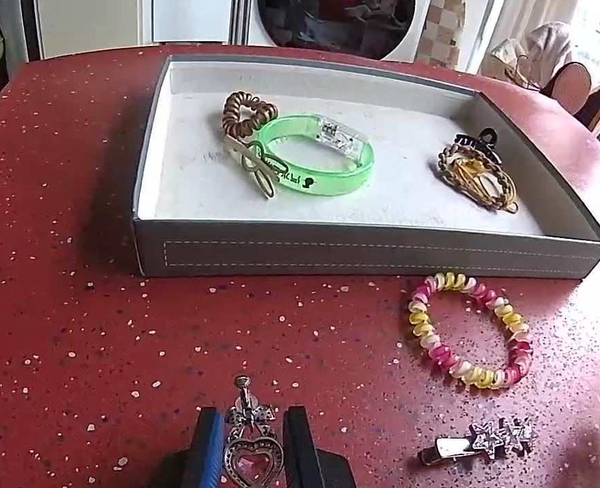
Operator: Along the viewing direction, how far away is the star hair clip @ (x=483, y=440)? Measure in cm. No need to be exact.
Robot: 15 cm from the camera.
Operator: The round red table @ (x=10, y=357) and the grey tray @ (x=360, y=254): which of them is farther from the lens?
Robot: It's the grey tray.
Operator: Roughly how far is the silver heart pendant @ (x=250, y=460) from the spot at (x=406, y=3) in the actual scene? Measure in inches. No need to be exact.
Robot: The distance is about 56 in.
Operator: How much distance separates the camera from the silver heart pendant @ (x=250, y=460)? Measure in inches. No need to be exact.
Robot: Estimated at 5 in.
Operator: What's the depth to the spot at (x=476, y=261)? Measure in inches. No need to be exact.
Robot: The depth is 8 in.
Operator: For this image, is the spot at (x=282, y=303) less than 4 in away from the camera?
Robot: No
